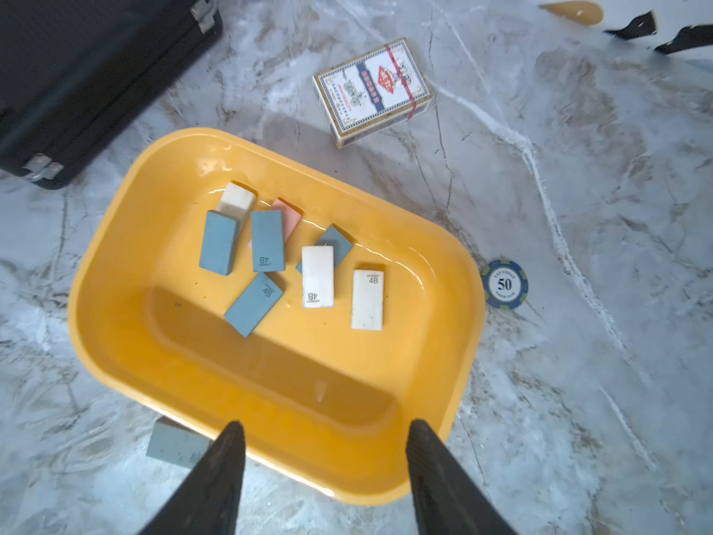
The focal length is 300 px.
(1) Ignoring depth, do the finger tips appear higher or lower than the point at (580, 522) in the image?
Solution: higher
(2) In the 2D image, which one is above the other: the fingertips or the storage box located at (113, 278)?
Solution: the storage box located at (113, 278)
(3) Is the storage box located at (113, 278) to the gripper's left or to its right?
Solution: left
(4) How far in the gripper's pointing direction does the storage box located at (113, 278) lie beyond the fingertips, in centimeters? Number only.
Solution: 11.7
